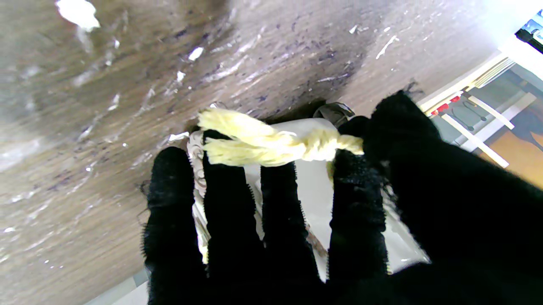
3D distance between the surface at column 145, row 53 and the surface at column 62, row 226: 0.184 m
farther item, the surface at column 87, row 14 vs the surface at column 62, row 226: the surface at column 62, row 226
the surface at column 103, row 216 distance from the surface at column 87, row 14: 0.198 m
